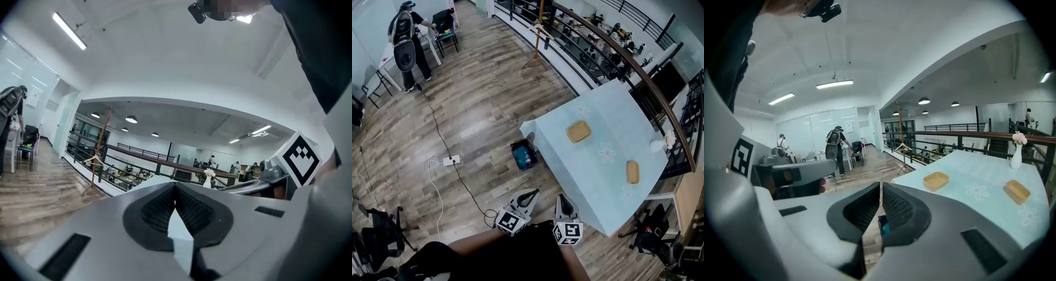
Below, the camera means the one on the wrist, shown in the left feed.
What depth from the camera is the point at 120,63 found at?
6.935ft

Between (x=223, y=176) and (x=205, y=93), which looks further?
(x=205, y=93)

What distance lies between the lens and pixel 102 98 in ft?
6.497

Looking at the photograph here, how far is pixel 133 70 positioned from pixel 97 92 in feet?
4.241

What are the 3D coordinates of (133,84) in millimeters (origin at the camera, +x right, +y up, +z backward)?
(-1034, 1358, -1843)

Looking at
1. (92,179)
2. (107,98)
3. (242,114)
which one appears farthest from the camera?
(107,98)

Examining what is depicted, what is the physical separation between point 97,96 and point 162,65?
6.856 ft

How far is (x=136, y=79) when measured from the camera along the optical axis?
6.128ft

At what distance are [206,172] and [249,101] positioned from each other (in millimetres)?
1671

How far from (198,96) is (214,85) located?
467mm

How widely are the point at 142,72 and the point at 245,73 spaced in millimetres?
2549

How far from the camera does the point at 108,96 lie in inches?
74.27

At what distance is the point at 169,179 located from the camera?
127.3 cm

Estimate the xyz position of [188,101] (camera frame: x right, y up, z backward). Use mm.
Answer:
(235, 731, -1590)

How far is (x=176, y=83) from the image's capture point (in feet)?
5.524

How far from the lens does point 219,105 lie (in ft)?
4.918

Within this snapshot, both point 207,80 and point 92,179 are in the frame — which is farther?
point 207,80

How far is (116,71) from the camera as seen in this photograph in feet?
6.814

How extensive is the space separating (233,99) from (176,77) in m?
1.263

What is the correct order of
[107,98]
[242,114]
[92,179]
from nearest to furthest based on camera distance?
[92,179]
[242,114]
[107,98]

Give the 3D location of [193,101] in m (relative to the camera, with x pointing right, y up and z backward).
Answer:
(0.332, 0.723, -1.568)

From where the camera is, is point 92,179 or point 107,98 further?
point 107,98

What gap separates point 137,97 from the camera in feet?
5.858
